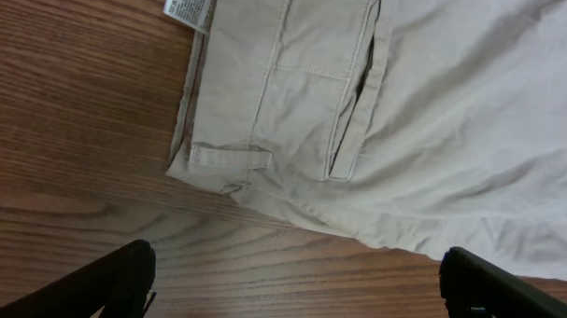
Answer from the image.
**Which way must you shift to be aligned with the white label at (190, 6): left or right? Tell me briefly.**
Left, I think.

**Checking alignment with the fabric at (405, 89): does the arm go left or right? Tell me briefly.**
My answer: right.

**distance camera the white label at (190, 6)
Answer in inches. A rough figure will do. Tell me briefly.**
About 7 inches from the camera.

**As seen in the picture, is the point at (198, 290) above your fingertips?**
No.

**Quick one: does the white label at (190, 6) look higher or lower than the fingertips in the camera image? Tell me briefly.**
The white label at (190, 6) is higher in the camera image.

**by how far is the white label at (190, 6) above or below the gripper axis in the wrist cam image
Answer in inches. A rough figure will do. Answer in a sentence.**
You need 3 inches up.

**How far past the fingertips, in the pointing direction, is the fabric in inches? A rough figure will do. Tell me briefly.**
Roughly 6 inches ahead of the tips.

